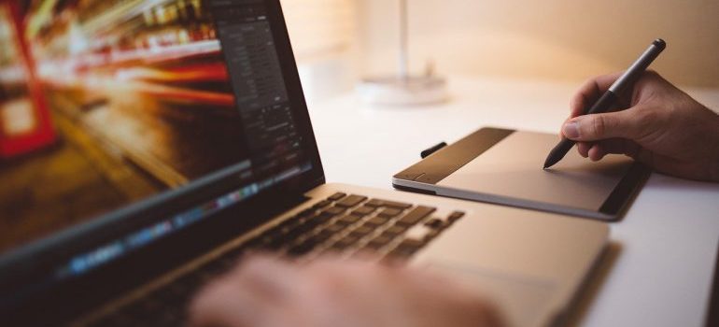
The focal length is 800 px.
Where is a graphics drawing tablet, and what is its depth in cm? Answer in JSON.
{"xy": [525, 175], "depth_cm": 67.7}
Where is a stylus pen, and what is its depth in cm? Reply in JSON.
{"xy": [611, 96], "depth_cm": 70.2}
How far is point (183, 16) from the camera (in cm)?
58.0
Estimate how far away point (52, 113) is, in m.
0.497
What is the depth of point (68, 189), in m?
0.495
